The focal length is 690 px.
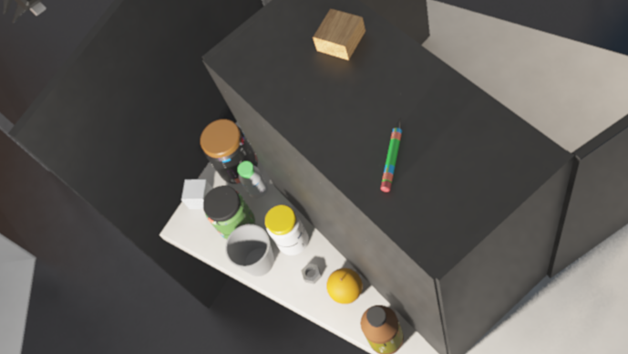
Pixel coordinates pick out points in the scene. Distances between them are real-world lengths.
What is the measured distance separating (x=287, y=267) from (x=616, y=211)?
573 millimetres

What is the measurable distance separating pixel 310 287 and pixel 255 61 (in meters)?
0.470

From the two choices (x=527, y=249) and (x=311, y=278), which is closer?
(x=527, y=249)

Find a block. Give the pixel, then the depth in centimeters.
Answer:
[195, 192], 137.7 centimeters

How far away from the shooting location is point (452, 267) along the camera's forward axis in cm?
80.6

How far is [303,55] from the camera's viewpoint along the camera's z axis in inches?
39.16

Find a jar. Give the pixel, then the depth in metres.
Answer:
(227, 149), 1.315 metres

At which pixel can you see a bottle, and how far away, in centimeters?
[382, 329], 110.7 centimeters

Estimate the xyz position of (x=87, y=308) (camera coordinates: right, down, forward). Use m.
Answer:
(-0.752, 0.437, 2.276)

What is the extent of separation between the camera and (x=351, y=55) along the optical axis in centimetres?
97.7

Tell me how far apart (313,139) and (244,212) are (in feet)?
1.364

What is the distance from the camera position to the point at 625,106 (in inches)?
52.01

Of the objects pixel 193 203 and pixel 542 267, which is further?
pixel 193 203

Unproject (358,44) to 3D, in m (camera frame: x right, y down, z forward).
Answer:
(0.063, -0.187, 0.983)

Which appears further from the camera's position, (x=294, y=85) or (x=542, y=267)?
(x=542, y=267)

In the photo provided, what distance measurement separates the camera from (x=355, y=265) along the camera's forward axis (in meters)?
1.256

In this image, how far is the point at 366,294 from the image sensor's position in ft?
4.120

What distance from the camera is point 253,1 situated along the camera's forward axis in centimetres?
175.7

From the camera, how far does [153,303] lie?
7.334 ft

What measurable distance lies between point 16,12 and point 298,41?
1.771 feet
